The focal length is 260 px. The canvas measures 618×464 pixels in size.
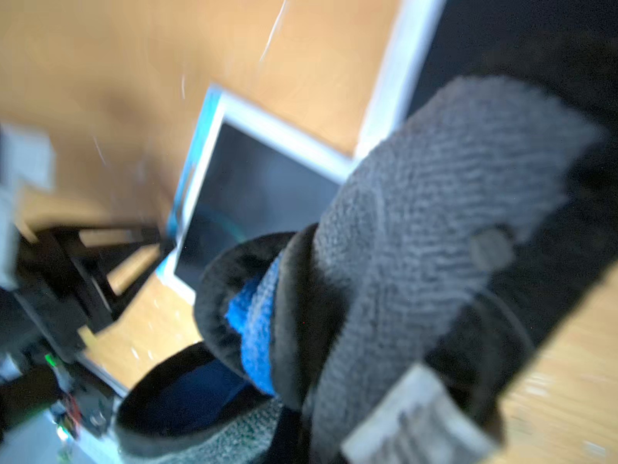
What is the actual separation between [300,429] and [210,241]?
21.9 centimetres

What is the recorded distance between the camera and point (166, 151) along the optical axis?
268 mm

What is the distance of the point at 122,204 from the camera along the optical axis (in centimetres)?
30.0

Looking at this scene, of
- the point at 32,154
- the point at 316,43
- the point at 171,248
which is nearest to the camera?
the point at 32,154

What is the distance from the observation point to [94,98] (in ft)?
0.976

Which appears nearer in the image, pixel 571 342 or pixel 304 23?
pixel 571 342

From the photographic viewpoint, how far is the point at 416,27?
177 millimetres

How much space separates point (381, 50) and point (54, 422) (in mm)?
598

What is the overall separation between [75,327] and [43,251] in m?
0.053

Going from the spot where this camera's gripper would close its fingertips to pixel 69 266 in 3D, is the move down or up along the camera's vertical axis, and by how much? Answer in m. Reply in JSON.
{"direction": "up", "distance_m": 0.028}

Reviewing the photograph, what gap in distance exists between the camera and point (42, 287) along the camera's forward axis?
16.9cm

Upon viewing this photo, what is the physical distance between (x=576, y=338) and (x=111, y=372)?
18.96 inches

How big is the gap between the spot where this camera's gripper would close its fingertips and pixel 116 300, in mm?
185

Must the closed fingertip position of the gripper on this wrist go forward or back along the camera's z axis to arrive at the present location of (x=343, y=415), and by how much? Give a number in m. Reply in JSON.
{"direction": "back", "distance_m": 0.038}

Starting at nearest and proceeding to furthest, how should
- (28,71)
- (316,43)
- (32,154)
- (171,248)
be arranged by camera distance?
1. (32,154)
2. (316,43)
3. (171,248)
4. (28,71)

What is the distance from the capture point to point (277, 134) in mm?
222

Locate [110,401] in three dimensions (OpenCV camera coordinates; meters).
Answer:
(-0.256, 0.204, 0.336)

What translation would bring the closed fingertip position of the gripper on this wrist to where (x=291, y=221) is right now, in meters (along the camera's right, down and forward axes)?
(-0.017, -0.058, 0.130)

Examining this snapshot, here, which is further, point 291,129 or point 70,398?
point 70,398

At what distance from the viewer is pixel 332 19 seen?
19.8cm

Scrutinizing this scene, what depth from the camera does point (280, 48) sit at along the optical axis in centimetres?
21.4

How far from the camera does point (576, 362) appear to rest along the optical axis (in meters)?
0.168

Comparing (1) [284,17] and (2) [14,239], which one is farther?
(1) [284,17]

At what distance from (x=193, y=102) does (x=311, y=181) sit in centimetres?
14.2

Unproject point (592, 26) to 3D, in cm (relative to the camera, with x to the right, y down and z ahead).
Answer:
(16.2, -10.9, 14.6)

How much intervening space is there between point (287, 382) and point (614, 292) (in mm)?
212

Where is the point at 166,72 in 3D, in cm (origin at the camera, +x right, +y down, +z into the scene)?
(-14.2, -14.8, 25.7)
